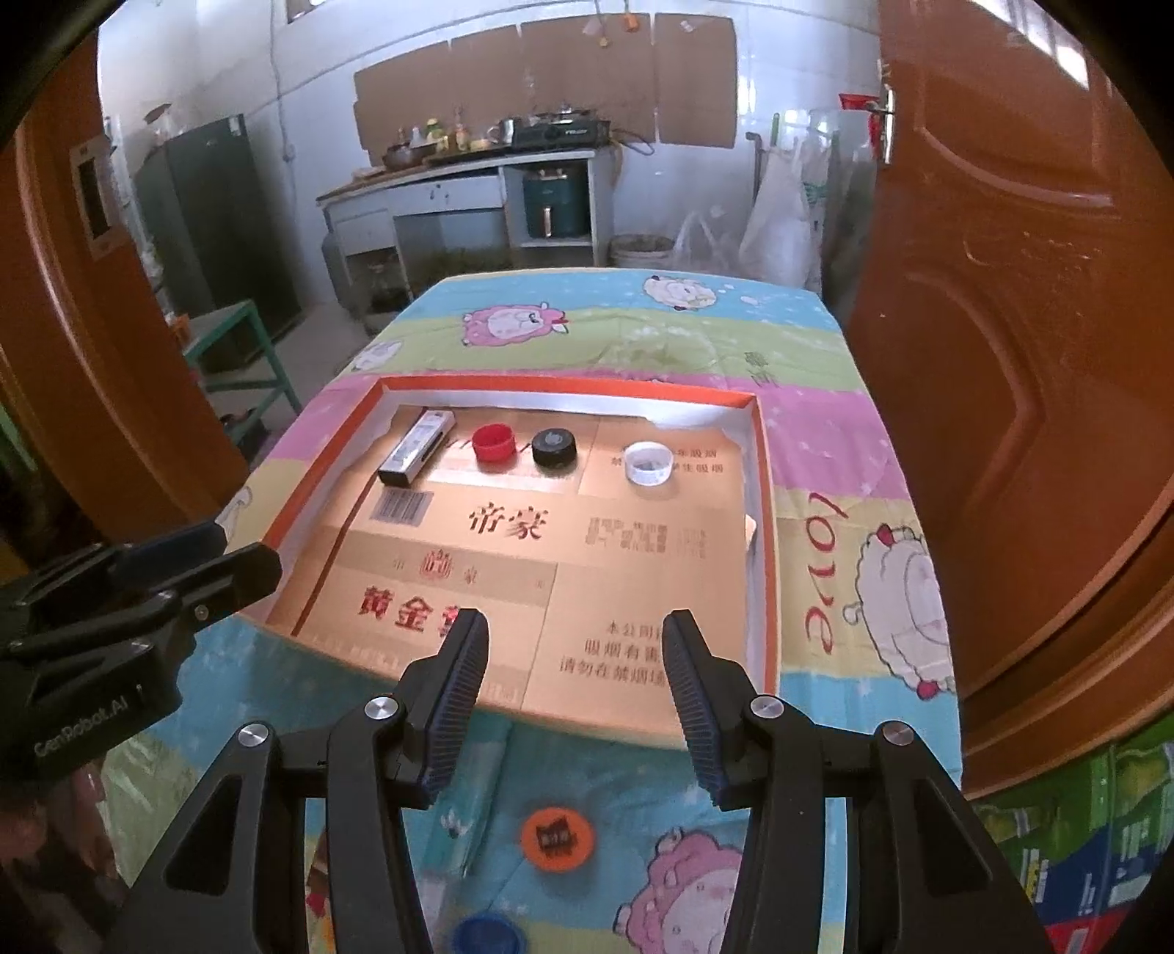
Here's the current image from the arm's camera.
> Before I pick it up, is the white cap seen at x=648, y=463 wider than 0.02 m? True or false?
True
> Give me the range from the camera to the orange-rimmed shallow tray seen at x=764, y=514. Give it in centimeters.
Roughly 23.6 cm.
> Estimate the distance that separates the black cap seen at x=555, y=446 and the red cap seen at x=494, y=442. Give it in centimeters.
I get 5.2 cm.
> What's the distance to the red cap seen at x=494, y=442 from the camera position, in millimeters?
Around 320 mm.
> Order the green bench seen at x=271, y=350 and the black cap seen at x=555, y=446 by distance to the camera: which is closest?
That's the black cap.
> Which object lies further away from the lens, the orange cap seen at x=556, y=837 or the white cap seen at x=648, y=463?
The white cap is farther.
